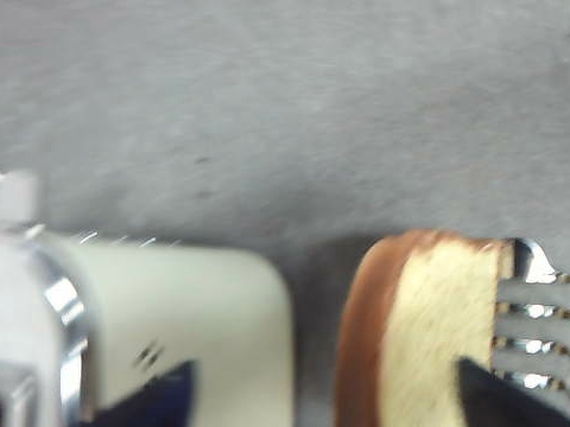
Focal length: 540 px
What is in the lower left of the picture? It is a pale, rounded object with shiny metal trim.
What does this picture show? A blurry close-up shows a piece of bread with a brown crust, metal prongs beside it, and a pale rounded object with shiny metal trim on a grey surface.
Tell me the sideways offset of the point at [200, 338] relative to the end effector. For the point at [200, 338]: 5.7 cm left.
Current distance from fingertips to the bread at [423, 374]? It's 9.5 cm.
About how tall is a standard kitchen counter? About 90 centimetres
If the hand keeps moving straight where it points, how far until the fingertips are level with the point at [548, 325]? It's 14.9 cm.
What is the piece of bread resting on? The bread is resting on a grey surface.
